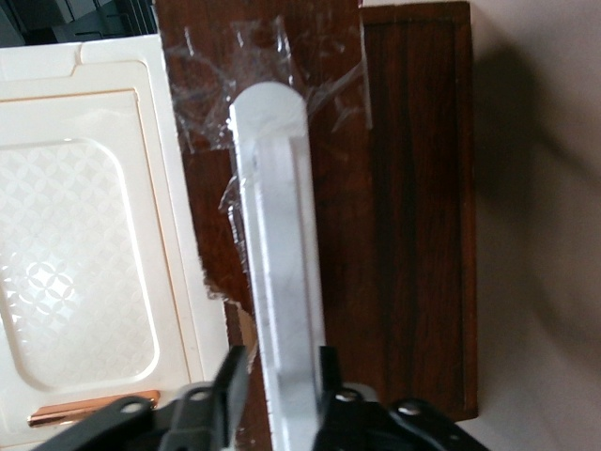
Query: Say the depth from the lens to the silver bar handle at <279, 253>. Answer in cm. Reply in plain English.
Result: The z-distance from the camera to the silver bar handle at <279, 253> is 13.1 centimeters.
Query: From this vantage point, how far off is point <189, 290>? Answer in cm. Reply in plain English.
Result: Point <189, 290> has a depth from the camera of 30.1 centimeters.
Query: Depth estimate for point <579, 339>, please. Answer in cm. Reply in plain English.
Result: Relative to the camera, point <579, 339> sits at a depth of 20.7 centimeters.
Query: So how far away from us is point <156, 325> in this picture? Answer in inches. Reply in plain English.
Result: The camera sees point <156, 325> at a depth of 12.0 inches.
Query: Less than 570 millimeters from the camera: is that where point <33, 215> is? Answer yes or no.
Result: Yes
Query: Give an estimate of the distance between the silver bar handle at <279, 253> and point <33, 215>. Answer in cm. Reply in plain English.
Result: Straight-line distance, the silver bar handle at <279, 253> to point <33, 215>: 25.2 centimeters.
